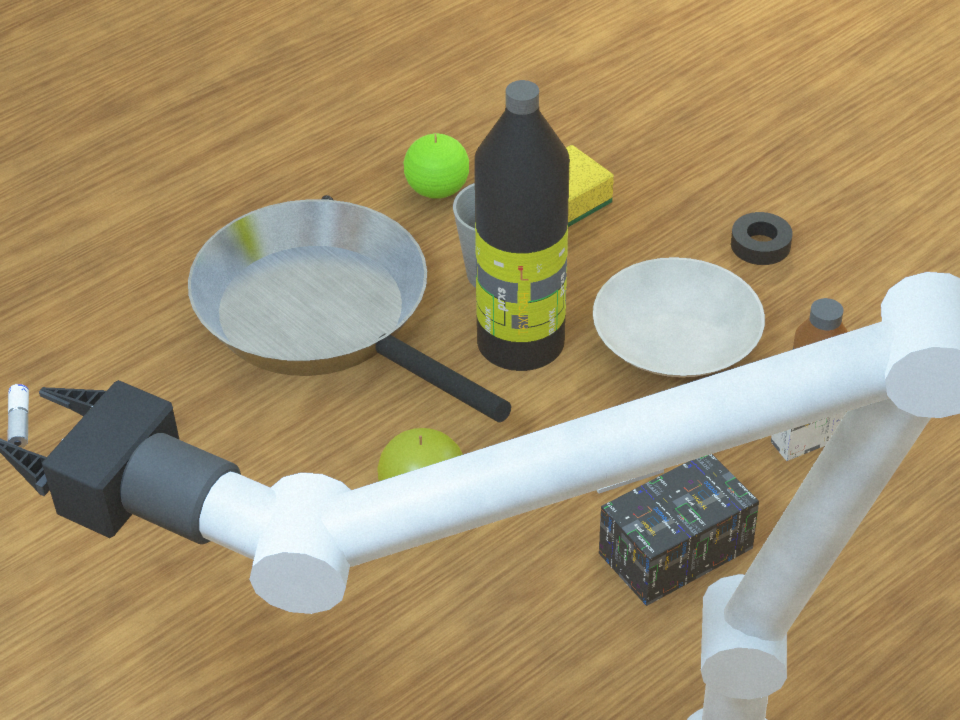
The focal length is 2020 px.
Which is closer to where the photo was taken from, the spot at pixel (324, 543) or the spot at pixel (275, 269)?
The spot at pixel (324, 543)
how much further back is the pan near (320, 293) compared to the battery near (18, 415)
0.63 m
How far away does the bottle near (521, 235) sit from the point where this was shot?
1.86 m
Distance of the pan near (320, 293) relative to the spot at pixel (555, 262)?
0.29 m
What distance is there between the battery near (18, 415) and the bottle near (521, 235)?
0.59 m
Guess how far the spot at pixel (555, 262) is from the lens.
1.91 m
